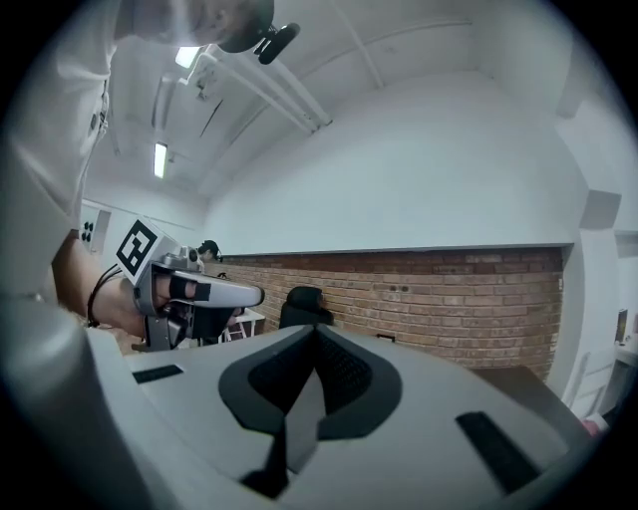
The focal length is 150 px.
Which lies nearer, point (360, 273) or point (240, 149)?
point (360, 273)

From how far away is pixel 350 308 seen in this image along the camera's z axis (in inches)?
39.57

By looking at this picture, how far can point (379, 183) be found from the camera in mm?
907

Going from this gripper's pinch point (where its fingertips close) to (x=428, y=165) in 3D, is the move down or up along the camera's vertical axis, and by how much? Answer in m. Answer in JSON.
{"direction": "up", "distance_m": 0.579}

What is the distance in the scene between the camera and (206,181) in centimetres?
281.2

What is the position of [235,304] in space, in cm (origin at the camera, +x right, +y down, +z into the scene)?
(-10.2, 6.3, 16.1)

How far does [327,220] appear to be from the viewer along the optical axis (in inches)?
43.07

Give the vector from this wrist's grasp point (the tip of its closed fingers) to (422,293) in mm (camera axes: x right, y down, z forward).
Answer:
(594, 190, 661)

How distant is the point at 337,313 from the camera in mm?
1052

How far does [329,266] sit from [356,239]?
0.34m

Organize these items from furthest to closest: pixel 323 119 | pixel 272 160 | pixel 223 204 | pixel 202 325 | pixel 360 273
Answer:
pixel 223 204
pixel 272 160
pixel 323 119
pixel 360 273
pixel 202 325

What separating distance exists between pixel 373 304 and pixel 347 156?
1134 mm

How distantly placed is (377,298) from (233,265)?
2.14 meters

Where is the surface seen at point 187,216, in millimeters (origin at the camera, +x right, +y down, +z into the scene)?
(-3432, -907, 3081)

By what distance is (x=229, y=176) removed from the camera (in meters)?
2.70

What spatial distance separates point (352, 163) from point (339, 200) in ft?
1.07

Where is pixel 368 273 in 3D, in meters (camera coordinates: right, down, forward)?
(0.317, 0.146, 0.985)

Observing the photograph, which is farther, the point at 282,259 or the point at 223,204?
the point at 223,204

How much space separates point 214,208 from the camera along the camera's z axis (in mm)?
3092

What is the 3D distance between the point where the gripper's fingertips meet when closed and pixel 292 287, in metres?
1.30

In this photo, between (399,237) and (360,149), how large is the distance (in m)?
0.78

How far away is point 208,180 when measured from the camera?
2772mm

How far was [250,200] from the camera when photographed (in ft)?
6.29

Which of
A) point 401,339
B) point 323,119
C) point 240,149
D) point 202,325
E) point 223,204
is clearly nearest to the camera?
point 202,325

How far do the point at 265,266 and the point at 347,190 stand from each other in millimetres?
1200

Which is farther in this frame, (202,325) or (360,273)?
(360,273)

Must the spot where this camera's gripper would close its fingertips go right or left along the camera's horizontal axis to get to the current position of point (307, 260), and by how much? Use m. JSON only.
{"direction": "left", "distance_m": 0.114}
